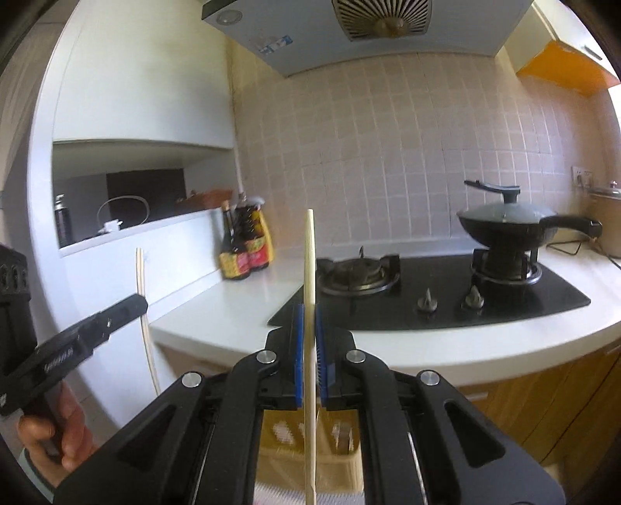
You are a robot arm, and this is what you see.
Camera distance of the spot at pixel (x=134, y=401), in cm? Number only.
41.6
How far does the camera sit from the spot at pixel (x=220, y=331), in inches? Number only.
18.2
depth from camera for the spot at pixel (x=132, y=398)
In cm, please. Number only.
41.3
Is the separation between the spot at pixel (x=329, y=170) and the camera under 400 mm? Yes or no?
no
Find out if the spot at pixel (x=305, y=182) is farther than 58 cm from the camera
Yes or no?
yes
